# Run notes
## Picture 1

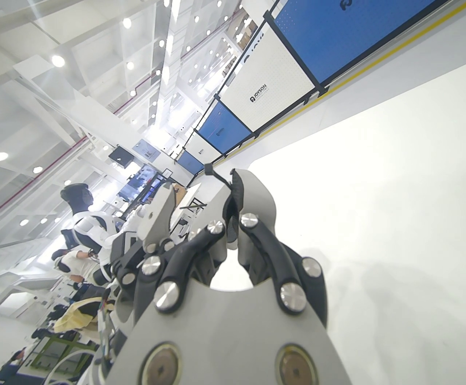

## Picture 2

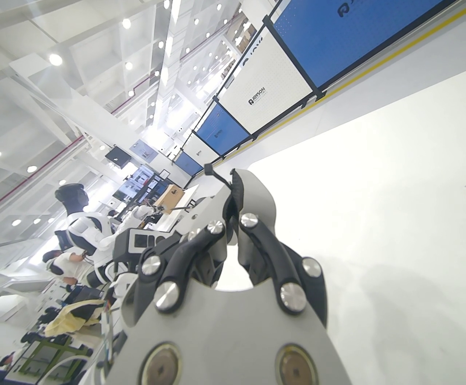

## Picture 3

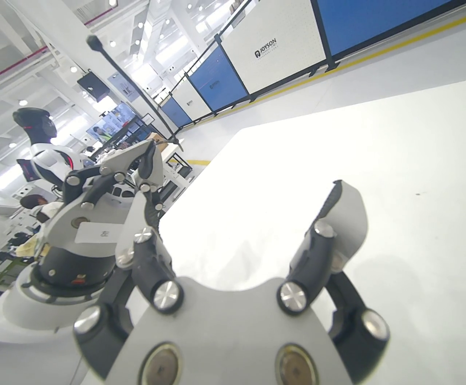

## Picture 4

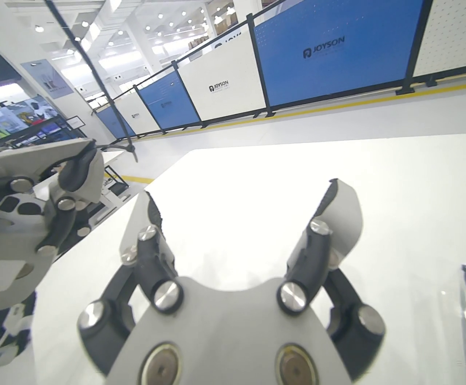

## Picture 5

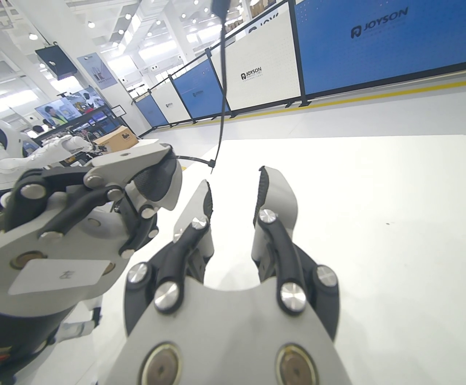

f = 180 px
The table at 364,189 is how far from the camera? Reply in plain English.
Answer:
The table at 364,189 is at a depth of 27 cm.
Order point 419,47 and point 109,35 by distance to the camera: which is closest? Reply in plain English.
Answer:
Of point 109,35 and point 419,47, the one nearer the lens is point 419,47.
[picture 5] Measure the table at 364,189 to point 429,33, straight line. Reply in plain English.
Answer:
Measured point to point, the table at 364,189 and point 429,33 are 211 cm apart.
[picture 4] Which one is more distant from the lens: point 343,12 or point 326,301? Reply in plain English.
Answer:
Looking at point 343,12 and point 326,301, the one further back is point 343,12.
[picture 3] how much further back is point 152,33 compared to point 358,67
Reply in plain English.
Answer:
The range offset of point 152,33 beyond point 358,67 is 295 cm.
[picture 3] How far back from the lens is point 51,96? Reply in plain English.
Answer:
From the lens, point 51,96 is about 440 cm away.
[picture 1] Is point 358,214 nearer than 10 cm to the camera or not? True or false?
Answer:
false
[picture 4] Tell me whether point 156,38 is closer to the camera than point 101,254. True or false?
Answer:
false
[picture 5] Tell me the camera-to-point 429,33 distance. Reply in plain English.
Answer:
Along the camera's viewing axis, point 429,33 is 132 cm out.
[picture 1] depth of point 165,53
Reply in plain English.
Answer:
Looking through the camera, point 165,53 is about 553 cm away.
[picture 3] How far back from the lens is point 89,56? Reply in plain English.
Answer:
Point 89,56 appears at a camera distance of 402 cm.
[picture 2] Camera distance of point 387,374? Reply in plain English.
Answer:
The estimated depth of point 387,374 from the camera is 14 cm.
